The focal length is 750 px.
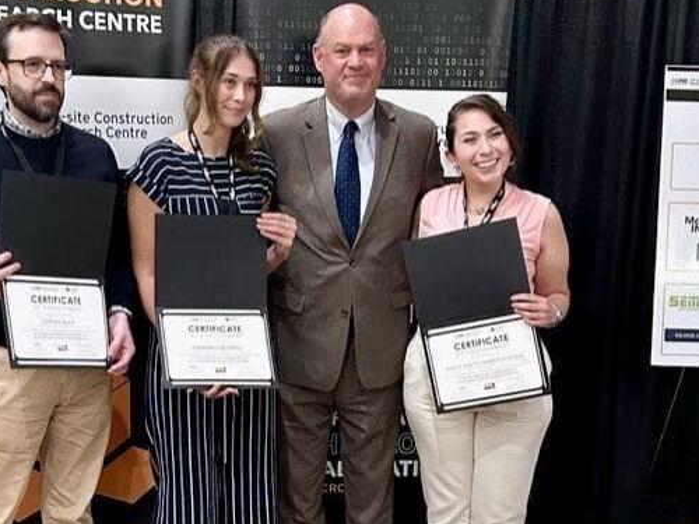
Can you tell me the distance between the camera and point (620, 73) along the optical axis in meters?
2.73

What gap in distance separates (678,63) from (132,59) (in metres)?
1.89

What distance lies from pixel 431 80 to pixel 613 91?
72cm

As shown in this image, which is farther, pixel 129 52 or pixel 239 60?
pixel 129 52

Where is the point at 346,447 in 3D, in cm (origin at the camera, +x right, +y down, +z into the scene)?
(-1, 54, 219)

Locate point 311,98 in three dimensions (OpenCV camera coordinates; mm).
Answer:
(-128, -544, 2482)

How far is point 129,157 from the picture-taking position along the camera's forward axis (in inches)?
91.5

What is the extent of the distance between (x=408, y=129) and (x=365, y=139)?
0.13 meters

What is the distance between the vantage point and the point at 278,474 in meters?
2.16

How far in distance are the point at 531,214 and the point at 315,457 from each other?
908 millimetres

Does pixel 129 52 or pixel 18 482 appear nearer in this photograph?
pixel 18 482

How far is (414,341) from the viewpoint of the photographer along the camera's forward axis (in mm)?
2021

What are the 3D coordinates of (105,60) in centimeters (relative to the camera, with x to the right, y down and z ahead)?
(-74, -61, 226)

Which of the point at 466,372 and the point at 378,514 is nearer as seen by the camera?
the point at 466,372

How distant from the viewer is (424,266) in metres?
1.86

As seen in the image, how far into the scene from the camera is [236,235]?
182 centimetres

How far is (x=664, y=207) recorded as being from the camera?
2.41 metres

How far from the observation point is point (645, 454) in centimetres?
288

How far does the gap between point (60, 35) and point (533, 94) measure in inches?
64.9

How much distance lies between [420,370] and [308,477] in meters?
0.48

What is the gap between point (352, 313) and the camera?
6.66 feet
